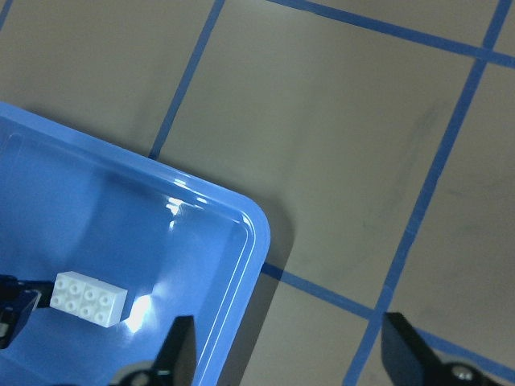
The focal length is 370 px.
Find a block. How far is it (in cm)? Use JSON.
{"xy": [95, 301], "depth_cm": 34.0}
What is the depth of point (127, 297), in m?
0.355
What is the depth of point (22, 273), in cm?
37.9
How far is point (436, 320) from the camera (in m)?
0.302
